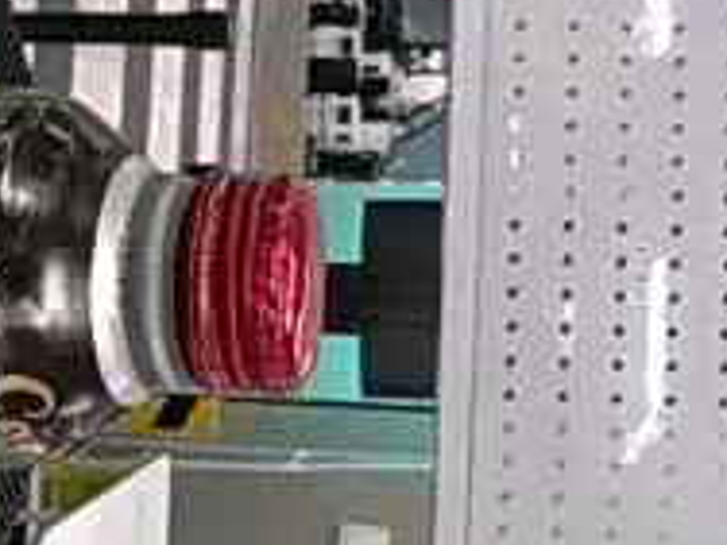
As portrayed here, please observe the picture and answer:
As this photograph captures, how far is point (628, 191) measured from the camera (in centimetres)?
40.2

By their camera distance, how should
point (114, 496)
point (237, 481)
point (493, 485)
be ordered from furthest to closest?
point (237, 481), point (114, 496), point (493, 485)

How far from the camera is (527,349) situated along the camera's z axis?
0.40 meters

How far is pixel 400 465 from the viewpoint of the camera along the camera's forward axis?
6.083 feet

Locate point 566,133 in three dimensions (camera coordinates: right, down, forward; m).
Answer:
(0.096, -0.066, 0.403)

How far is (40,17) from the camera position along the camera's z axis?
161.6cm

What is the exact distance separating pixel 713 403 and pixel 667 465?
0.04 m

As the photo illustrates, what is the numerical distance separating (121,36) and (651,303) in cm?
144.1

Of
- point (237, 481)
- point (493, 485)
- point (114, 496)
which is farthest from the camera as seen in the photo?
point (237, 481)

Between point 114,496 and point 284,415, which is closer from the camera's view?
point 114,496

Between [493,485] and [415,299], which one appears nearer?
[493,485]

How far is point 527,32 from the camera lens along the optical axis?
0.41 m

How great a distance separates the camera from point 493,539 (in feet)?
1.30

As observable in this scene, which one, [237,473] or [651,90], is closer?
[651,90]

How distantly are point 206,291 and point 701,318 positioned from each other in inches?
12.58

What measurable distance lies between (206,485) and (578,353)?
1.85 meters

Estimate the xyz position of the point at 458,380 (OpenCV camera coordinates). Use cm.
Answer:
(4.4, 5.1, 39.9)

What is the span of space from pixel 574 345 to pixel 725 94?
140 millimetres

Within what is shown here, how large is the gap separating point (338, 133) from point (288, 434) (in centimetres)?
779.0

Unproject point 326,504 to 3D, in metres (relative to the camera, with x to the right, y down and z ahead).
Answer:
(-0.093, 0.577, 2.079)

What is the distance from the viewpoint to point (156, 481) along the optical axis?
152.6 centimetres

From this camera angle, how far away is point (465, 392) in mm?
399

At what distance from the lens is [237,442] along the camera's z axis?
2.13 metres
